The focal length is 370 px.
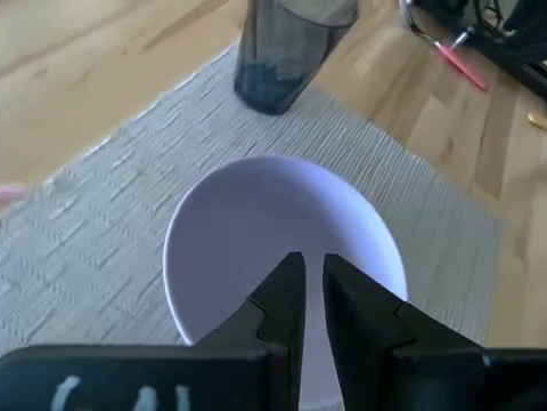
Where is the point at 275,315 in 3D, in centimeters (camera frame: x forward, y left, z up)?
(6.7, 0.0, -2.0)

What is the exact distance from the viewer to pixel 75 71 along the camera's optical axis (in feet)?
1.072

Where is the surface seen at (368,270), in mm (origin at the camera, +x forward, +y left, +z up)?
(254, -66, -45)

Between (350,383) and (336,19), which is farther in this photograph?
(336,19)

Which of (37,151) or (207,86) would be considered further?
(207,86)

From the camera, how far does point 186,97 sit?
0.354 metres

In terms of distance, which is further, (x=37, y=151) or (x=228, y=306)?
(x=37, y=151)

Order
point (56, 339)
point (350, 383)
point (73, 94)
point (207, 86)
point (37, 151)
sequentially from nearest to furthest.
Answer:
1. point (350, 383)
2. point (56, 339)
3. point (37, 151)
4. point (73, 94)
5. point (207, 86)

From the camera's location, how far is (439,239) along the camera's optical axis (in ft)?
1.236

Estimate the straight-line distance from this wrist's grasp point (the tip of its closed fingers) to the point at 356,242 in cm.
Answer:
16.2

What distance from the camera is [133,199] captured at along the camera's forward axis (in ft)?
0.941

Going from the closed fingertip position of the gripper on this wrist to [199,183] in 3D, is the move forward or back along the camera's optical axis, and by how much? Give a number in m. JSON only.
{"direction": "forward", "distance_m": 0.109}

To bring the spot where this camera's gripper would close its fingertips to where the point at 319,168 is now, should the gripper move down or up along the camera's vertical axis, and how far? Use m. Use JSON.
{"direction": "up", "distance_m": 0.046}

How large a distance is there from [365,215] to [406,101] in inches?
11.17

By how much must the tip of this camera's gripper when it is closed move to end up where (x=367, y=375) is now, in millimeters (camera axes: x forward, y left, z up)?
(-41, -4, -12)

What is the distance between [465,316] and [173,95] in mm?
346

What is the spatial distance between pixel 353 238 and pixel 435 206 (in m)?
0.182

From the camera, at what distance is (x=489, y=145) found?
1.636 feet

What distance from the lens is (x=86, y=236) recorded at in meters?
0.262

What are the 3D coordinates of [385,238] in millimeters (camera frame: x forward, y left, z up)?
(252, -78, -22)

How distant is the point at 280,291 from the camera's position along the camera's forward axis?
78mm

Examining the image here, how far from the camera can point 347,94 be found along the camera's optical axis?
441 mm

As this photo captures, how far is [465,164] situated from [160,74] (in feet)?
1.219

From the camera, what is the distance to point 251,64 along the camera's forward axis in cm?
33.6

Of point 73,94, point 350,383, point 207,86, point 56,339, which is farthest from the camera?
point 207,86

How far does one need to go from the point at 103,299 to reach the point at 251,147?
181 millimetres

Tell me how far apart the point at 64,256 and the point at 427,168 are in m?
0.375
